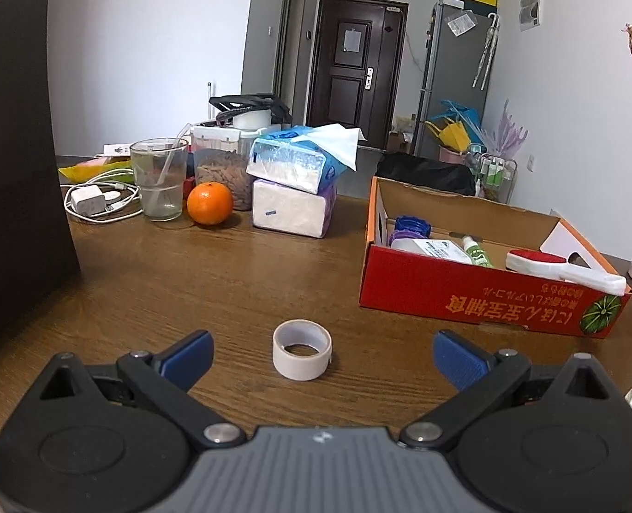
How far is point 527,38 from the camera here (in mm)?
1606

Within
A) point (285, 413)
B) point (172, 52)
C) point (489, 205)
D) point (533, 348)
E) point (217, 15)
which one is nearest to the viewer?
point (285, 413)

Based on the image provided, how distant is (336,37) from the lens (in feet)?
13.086

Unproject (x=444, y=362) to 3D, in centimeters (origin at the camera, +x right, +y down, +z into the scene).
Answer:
(5.0, 4.2, 12.5)

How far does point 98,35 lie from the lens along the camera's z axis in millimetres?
2325

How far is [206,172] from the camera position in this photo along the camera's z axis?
501 mm

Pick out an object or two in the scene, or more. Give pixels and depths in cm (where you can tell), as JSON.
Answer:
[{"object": "charger", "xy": [89, 199], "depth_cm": 44.1}, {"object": "glass", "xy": [159, 179]}, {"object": "red cardboard box", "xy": [479, 298], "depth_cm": 31.1}, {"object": "dark panel", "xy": [4, 149]}, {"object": "red-and-white brush", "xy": [557, 264]}]

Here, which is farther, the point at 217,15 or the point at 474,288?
the point at 217,15

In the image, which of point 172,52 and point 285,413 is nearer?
point 285,413

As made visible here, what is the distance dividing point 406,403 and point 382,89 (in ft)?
15.494

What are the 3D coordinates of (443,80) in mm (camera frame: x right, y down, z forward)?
(1090, -1512, 2549)

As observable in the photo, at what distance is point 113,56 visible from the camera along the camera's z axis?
2.428 meters

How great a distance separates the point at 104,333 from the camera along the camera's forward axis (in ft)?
0.865

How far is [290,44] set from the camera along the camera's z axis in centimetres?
348.5

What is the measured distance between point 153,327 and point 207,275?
96mm

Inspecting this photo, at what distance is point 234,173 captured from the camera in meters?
0.489

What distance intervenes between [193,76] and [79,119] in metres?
1.545

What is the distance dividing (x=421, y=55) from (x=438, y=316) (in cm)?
464.5
